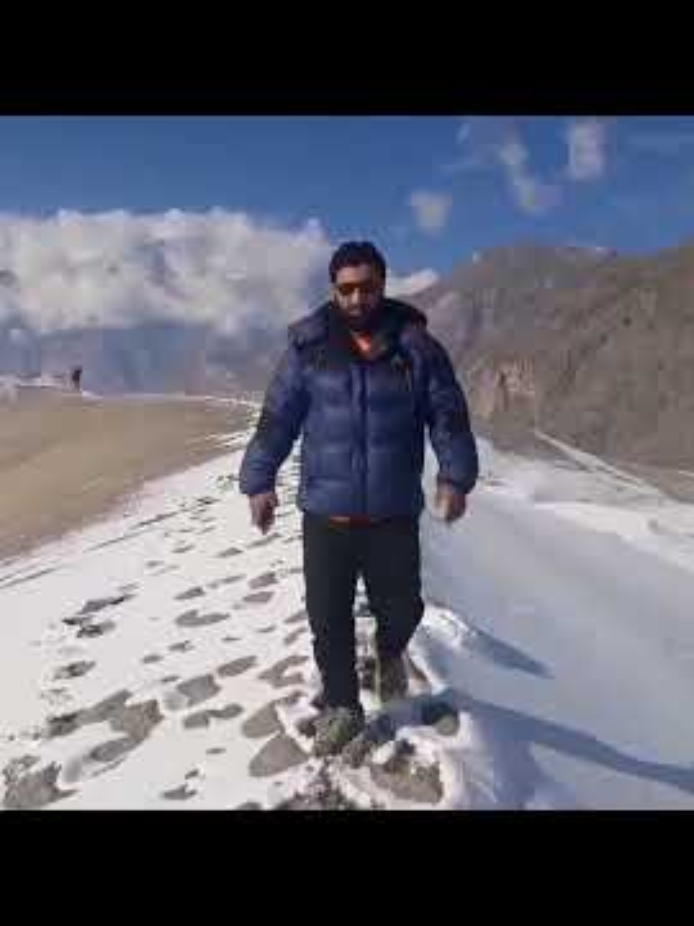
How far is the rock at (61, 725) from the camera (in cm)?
513.7
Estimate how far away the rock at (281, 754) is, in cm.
402.1
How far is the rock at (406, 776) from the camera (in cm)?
367.1
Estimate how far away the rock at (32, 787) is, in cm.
442.2
